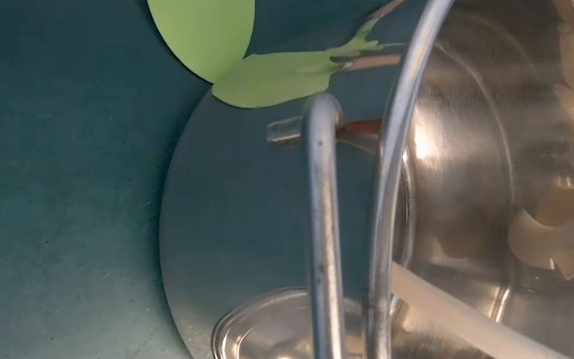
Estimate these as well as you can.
(1) What's the range from the camera to the spot at (179, 335)? Report lengths in inches.
Solution: 9.9
(2) Which is further off, the spot at (380, 133) or the spot at (181, 184)?
Solution: spot at (181, 184)
(3) The spot at (552, 196) and the spot at (17, 146): which of them is farther from the lens?
Solution: spot at (552, 196)
(4) Tell me how far it is between the spot at (17, 146) and the spot at (552, 196). Report lengths in inches.
Solution: 12.5
(5) Find the distance between the spot at (37, 182) and the camera. Report lengths in inches.
Solution: 8.3
(6) What depth would a depth sensor at the camera report for the spot at (567, 48)? Report lengths in inches.
Solution: 8.6
